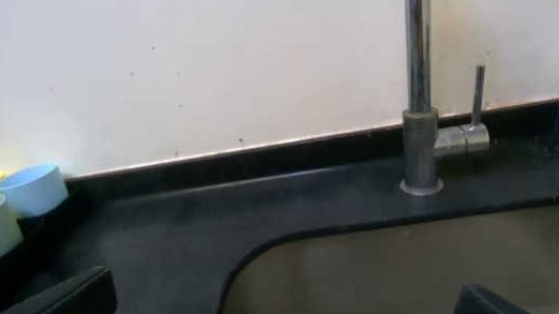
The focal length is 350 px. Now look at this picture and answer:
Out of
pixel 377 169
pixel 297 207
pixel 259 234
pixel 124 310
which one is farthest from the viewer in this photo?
pixel 377 169

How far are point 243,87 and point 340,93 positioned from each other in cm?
13.1

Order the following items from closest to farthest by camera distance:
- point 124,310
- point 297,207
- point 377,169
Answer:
point 124,310, point 297,207, point 377,169

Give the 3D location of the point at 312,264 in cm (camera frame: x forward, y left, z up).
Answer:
(39.0, -3.7, -12.1)

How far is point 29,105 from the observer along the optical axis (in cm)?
50.7

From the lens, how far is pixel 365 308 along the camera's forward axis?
1.347ft

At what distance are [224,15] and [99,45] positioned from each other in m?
0.173

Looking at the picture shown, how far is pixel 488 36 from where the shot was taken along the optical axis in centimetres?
45.8

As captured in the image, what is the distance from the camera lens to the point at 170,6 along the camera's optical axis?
0.450 m

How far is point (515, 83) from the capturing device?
47.7 cm

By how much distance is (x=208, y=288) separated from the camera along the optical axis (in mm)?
334

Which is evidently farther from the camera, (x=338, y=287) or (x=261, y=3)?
(x=261, y=3)

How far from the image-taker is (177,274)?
36.4 centimetres

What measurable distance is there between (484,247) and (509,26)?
28.6 centimetres

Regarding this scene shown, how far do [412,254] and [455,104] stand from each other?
234 mm

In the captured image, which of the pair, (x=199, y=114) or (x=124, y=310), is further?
(x=199, y=114)

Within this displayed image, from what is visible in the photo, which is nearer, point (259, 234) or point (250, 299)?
point (250, 299)

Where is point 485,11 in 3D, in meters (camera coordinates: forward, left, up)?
(0.447, -0.262, 0.185)

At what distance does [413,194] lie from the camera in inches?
16.14

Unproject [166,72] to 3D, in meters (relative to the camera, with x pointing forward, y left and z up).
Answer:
(0.480, 0.152, 0.114)

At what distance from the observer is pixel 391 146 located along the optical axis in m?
0.488

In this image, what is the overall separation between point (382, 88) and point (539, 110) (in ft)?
0.720

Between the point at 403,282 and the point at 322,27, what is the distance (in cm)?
32.6
